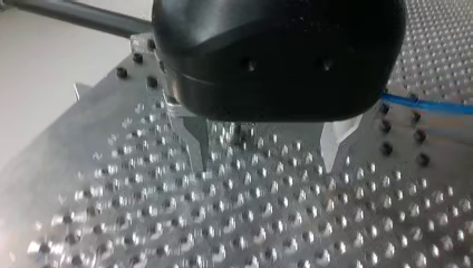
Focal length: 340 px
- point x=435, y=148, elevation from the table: 0.0 in
